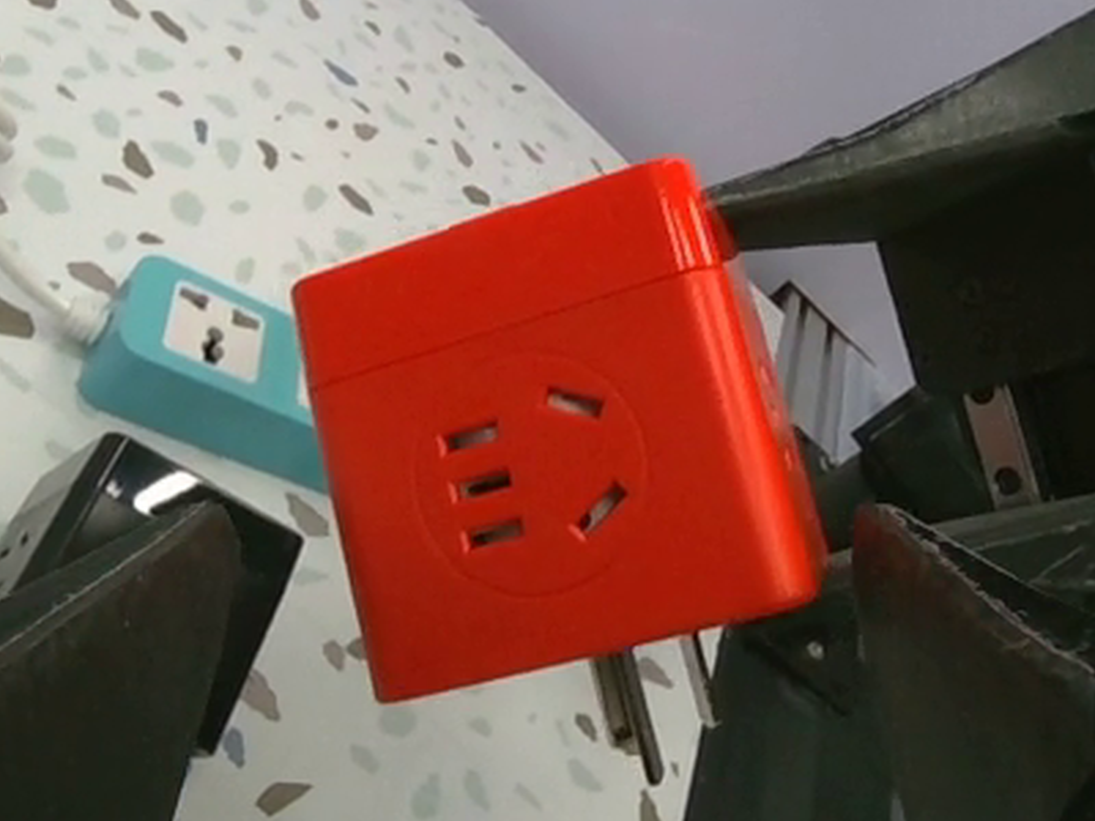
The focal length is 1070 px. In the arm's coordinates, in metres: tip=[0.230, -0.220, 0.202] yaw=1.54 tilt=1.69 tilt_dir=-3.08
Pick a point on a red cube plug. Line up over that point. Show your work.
Red cube plug: at (565, 469)
Spot straight below the gripper: (539, 524)
Error right in the image ≈ -0.007 m, ignoring height (the point only appears right of the landing spot because of the viewpoint)
Error up in the image ≈ -0.005 m, ignoring height (the point only appears above the landing spot because of the viewpoint)
Image right, in the arm's axes = (cos(yaw), sin(yaw)) = (cos(1.54), sin(1.54)) = (0.031, 1.000)
Image up, in the arm's axes = (-sin(yaw), cos(yaw)) = (-1.000, 0.031)
Move = error right × image right + error up × image up = -0.007 × (0.031, 1.000) + (-0.005) × (-1.000, 0.031) = (0.005, -0.007) m
Target = tip + move = (0.230, -0.220) + (0.005, -0.007) = (0.235, -0.227) m
Length of the move = √(0.005² + (-0.007)²) = 0.009 m
Already lined up (within 0.02 m)? 0.009 < 0.02, so yes
